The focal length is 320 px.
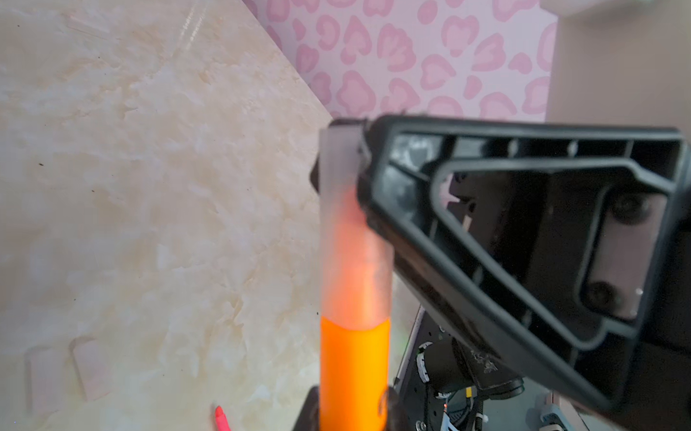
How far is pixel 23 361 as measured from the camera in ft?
0.692

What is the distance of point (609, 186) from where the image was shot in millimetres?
80

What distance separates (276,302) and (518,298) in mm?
319

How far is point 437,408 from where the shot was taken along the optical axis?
0.423 meters

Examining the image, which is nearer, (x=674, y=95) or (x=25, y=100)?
(x=674, y=95)

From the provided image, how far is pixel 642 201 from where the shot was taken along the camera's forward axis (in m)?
0.077

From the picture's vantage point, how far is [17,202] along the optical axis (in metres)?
0.250

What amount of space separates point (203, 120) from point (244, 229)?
151 mm

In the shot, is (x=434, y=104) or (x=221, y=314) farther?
(x=434, y=104)

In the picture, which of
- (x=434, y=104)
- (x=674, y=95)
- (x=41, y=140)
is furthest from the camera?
(x=434, y=104)

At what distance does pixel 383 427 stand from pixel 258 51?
64.1cm

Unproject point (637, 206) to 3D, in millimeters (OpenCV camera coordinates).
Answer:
(71, -2, 78)

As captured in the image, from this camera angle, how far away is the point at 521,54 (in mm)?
538

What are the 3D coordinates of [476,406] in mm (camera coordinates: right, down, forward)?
(184, 252, 451)

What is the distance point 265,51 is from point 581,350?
0.659 metres

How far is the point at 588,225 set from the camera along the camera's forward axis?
8.1 cm

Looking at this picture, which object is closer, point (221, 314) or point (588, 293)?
point (588, 293)

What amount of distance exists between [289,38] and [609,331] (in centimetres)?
74.8

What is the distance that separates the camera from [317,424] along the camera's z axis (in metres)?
0.076

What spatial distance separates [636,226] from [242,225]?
0.357 m

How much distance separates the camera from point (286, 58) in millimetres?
714

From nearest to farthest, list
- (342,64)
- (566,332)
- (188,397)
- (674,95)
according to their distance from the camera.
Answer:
(566,332) < (674,95) < (188,397) < (342,64)

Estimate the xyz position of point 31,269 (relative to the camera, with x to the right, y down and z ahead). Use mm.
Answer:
(-225, 36, 236)
